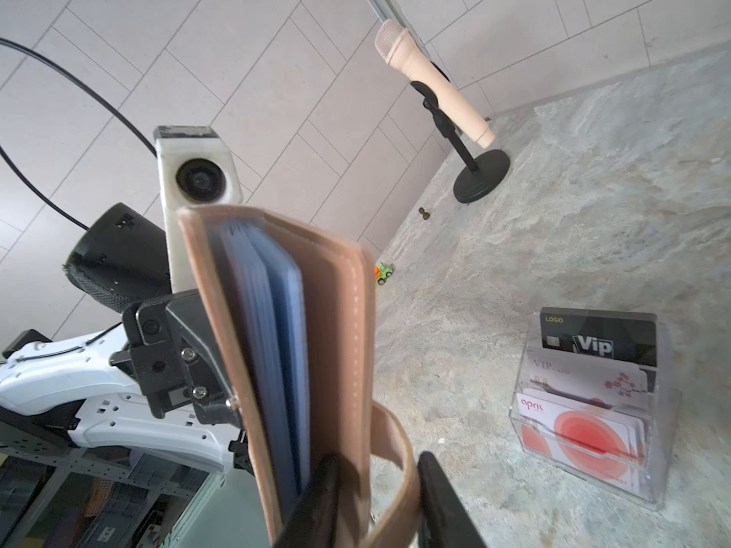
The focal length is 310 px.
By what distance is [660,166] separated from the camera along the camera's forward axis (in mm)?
361

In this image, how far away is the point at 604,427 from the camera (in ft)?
0.753

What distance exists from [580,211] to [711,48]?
248 mm

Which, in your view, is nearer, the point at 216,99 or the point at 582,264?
the point at 582,264

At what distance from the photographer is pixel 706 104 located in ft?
1.193

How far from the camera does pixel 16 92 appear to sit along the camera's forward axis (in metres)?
0.544

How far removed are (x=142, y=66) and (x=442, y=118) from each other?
553 millimetres

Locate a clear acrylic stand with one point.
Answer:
(664, 426)

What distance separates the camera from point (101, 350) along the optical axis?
1.009 feet

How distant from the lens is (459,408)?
38.2cm

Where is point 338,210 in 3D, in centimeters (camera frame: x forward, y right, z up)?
(78.1, -6.7, 14.5)

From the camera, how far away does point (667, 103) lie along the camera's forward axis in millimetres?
401

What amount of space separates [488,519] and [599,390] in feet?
0.531

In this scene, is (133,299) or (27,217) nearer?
(133,299)

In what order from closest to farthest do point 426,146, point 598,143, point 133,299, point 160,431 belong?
1. point 133,299
2. point 160,431
3. point 598,143
4. point 426,146

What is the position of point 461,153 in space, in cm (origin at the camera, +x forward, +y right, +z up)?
(59.9, 18.6, 21.4)

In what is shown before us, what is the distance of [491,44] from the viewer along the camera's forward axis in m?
0.600

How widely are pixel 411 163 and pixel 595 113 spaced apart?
16.28 inches
